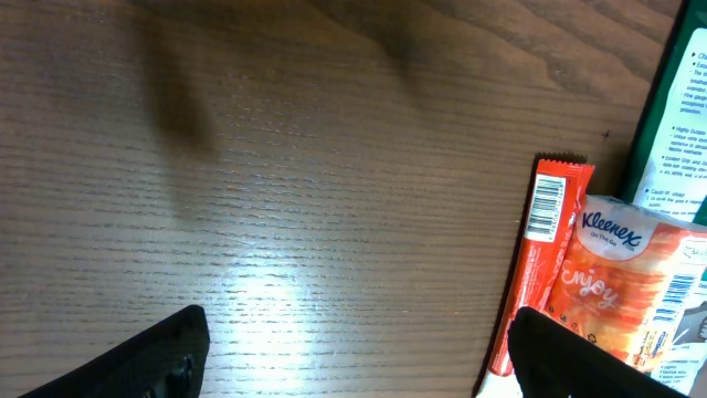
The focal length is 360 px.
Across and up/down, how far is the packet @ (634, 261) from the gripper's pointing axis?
12.3 centimetres to the right and 2.1 centimetres down
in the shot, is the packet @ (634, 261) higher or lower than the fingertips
higher
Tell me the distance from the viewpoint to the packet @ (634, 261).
around 15.7 centimetres
